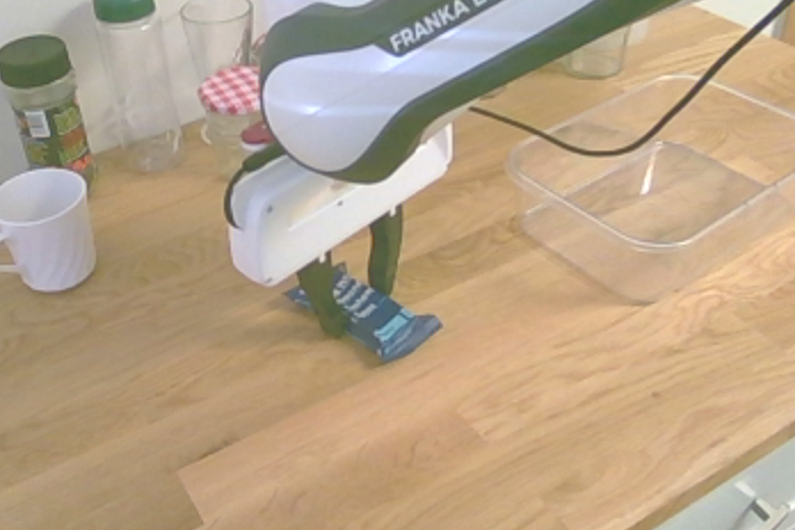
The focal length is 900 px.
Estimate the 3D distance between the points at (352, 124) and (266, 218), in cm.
16.8
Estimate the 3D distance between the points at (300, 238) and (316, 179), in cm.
4.4
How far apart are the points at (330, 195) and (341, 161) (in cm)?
17.5
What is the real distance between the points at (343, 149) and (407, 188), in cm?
24.1
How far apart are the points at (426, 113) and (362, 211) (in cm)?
24.3
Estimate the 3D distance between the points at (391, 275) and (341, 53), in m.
0.329
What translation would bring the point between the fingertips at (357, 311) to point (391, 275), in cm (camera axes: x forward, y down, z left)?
-0.7, -3.0, -2.7
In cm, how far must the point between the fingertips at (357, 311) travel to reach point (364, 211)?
11.1
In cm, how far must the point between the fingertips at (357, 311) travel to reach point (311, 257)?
11.2
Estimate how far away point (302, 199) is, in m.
0.620
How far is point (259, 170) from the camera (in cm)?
59.5
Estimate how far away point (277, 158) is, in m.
0.602
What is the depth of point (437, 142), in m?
0.692
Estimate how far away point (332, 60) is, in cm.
43.7
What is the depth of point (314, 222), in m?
0.633
